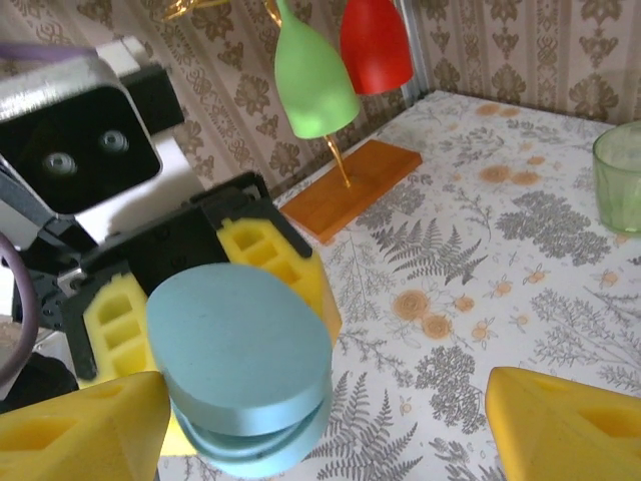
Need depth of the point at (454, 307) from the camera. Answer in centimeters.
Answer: It's about 41.7 centimeters away.
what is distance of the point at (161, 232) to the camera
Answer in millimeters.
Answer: The camera is 159 millimeters from the point at (161, 232).
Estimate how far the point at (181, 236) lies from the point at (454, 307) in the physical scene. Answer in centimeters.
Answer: approx 33.1 centimeters
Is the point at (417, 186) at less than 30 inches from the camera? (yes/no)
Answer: yes
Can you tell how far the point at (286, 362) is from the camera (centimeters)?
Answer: Roughly 9.3 centimeters from the viewpoint.
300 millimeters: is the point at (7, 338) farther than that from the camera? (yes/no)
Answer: yes
